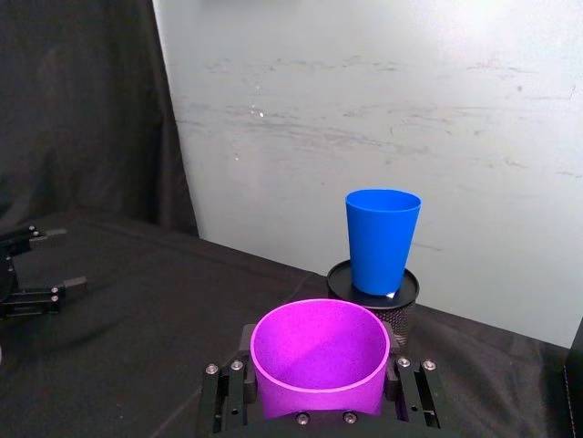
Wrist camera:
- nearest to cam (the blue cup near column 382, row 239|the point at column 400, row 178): blue cup near column 382, row 239
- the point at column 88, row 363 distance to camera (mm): 374
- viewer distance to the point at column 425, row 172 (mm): 663
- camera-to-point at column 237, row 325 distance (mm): 426
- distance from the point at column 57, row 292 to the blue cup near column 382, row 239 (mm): 292
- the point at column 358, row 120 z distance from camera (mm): 702
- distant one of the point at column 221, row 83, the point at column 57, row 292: point at column 221, row 83
